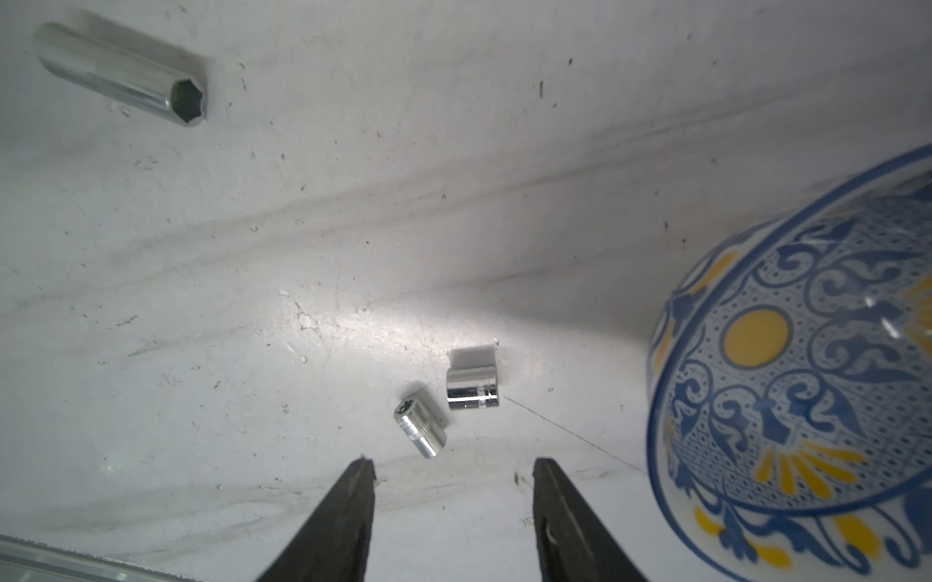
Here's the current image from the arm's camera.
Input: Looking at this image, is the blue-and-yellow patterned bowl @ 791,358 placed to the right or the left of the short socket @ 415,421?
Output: right
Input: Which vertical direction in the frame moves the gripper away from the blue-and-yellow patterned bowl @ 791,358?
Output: down
